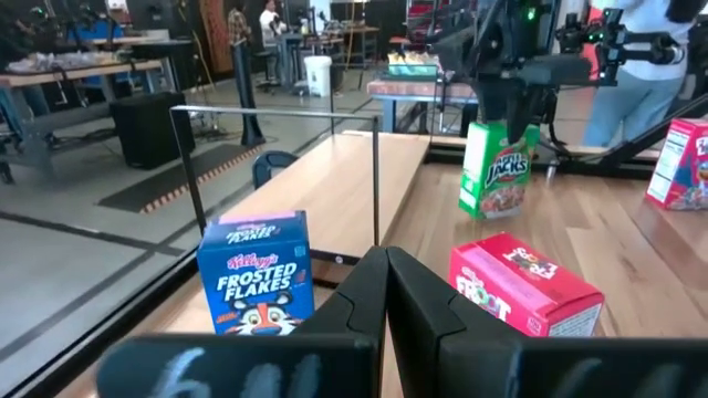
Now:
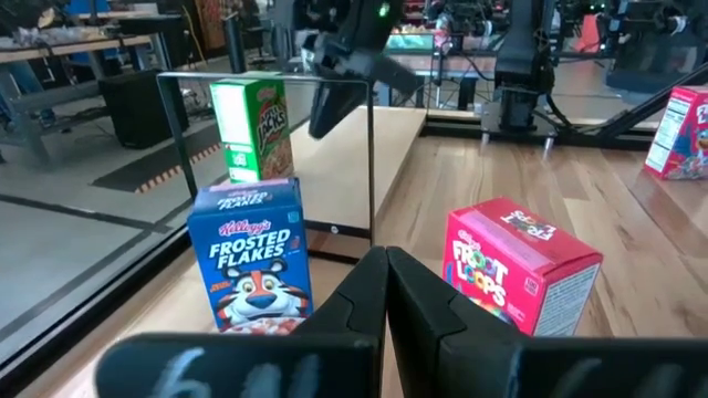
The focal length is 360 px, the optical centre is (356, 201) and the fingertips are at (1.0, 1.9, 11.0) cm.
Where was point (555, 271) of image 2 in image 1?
[558, 311]
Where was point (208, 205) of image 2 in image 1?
[217, 238]
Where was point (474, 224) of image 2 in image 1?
[477, 261]
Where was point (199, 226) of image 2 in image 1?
[208, 259]
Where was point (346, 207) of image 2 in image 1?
[351, 237]
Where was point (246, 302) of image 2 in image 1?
[251, 334]
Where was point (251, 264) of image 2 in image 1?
[258, 297]
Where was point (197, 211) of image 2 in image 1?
[207, 244]
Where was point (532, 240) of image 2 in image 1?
[534, 279]
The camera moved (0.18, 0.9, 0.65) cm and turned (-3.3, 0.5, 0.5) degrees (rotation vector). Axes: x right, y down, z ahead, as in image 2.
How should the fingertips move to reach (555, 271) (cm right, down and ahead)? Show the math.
Same point in image 1: (558, 311)
Lens distortion: small
Without the rotation = (558, 311) rotated by (3.3, -0.5, -0.5) degrees = (552, 287)
Disparity in y = 287 − 271 = 16 px
Pixels from centre = 287 − 201 = 86 px
Depth = (focal length × move down − pixels from centre × move ahead) / disparity = (360 × 0.9 − 86 × 0.65) / 16 = (324 − 55.9) / 16 = 268.1 / 16 = 16.8 cm
Right of the camera = (x − centre x) × depth / focal length = (555 − 356) × 16.8 / 360 = 9.3 cm
Down from the camera = (y − centre y) × depth / focal length = (271 − 201) × 16.8 / 360 = 3.3 cm
Offset = (right, down, depth) − fingertips = (9.3, 3.3, 16.8) − (1.0, 1.9, 11.0) = (8.3, 1.4, 5.8) cm
Between the fingers? no
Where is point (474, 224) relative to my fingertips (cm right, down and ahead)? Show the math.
Same point in image 1: (477, 261)
Lens distortion: small, but the point shifts too little to triangulate reliably
Estimated depth ≈ 20.5 cm
Right of the camera = (x − centre x) × depth / focal length = (474 − 356) × 20.5 / 360 = 6.7 cm
Down from the camera = (y − centre y) × depth / focal length = (224 − 201) × 20.5 / 360 = 1.3 cm
Offset = (right, down, depth) − fingertips = (6.7, 1.3, 20.5) − (1.0, 1.9, 11.0) = (5.7, -0.6, 9.5) cm
Between the fingers? no
